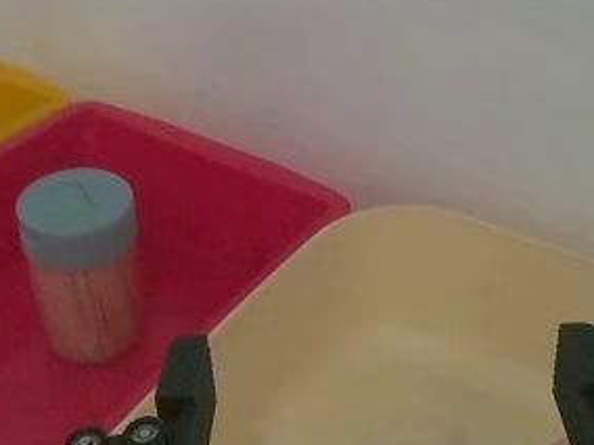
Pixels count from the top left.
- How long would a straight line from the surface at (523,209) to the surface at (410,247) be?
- 6.3 cm
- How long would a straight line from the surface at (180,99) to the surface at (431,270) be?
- 18.3 cm
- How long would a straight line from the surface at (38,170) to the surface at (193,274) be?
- 9.0 cm
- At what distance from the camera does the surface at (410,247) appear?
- 32.6 cm
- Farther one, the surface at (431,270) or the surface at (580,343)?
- The surface at (431,270)
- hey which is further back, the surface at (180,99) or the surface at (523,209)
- The surface at (180,99)
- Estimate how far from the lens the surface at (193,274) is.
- 38.7 cm
